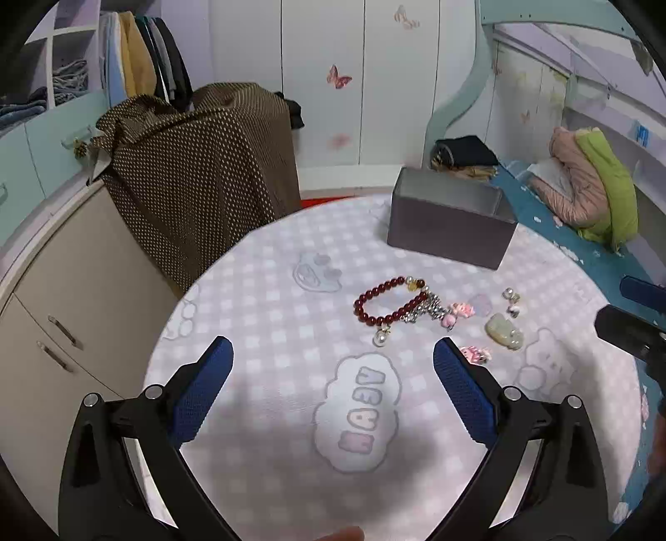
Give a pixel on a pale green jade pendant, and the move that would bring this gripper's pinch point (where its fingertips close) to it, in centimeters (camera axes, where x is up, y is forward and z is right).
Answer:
(505, 332), offset (-2.5, 6.1, 15.8)

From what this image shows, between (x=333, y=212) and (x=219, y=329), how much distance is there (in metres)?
0.22

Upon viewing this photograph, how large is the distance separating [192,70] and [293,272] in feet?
4.10

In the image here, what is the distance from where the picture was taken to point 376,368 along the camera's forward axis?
0.19m

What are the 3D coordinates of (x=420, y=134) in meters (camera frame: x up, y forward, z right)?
(0.741, 1.227, 0.482)

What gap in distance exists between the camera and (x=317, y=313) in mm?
228

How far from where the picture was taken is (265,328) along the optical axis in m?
0.22

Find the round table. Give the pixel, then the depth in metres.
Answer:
[271,271], 0.269 metres

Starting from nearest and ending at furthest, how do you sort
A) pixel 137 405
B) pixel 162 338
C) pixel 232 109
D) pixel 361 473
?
pixel 137 405 → pixel 361 473 → pixel 162 338 → pixel 232 109

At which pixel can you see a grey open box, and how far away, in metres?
(452,225), 0.248 metres

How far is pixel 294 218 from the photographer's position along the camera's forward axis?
1.126 ft

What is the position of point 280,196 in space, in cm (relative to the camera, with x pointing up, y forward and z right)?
(23.7, 81.1, -17.4)

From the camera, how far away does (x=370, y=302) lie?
9.27 inches

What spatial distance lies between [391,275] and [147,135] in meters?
0.67

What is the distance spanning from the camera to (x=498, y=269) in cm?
26.3

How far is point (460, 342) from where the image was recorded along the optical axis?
19.8cm

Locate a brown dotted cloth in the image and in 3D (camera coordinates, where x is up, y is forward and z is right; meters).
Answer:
(200, 167), at (0.248, 0.533, -0.327)

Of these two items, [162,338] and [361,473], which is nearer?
[361,473]

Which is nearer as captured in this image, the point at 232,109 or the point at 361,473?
the point at 361,473

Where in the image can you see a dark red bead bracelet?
(387, 304)

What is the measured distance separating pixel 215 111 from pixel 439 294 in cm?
59.0

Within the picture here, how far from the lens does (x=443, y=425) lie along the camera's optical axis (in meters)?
0.15
